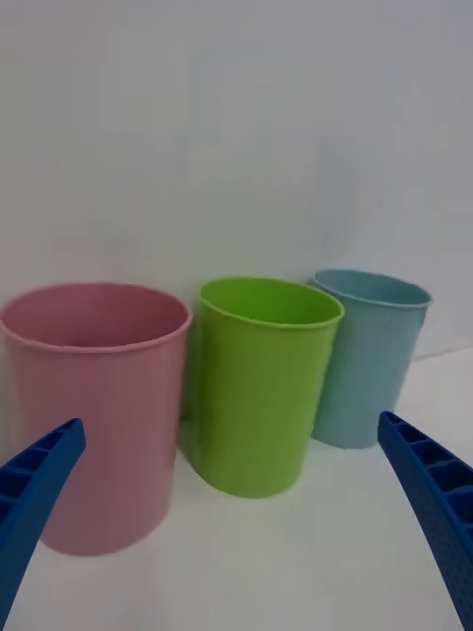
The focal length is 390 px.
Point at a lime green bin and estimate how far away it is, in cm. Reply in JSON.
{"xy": [261, 365], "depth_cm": 38.0}
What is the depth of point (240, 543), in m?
0.392
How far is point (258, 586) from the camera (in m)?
0.354
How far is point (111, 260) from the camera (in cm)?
42.5
